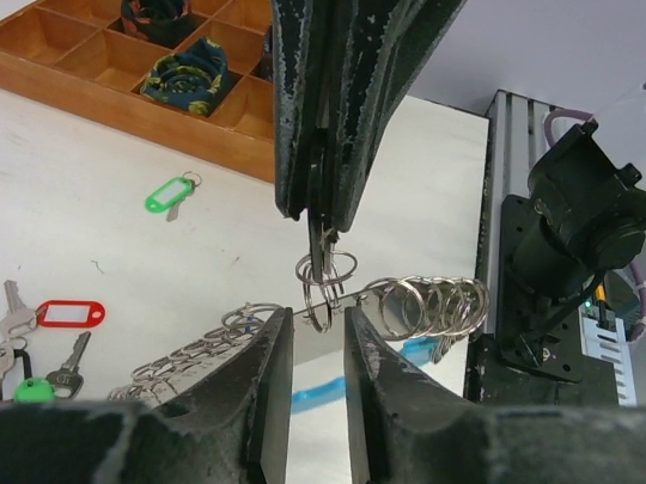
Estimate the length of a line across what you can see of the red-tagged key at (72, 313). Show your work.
True size ≈ 4.7 cm
Endpoints: (38, 312), (104, 315)
Size in the image = sqrt((104 - 38)^2 + (315 - 312)^2) = 66 px
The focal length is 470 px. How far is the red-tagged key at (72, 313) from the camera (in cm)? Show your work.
Distance from the camera = focal length * true size / size in the image = 470 * 4.7 / 66 = 33.5 cm
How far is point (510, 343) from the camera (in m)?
0.379
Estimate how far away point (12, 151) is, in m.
0.440
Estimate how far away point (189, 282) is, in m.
0.382
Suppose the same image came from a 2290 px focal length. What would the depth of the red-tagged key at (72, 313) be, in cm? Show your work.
Distance from the camera = focal length * true size / size in the image = 2290 * 4.7 / 66 = 163.1 cm
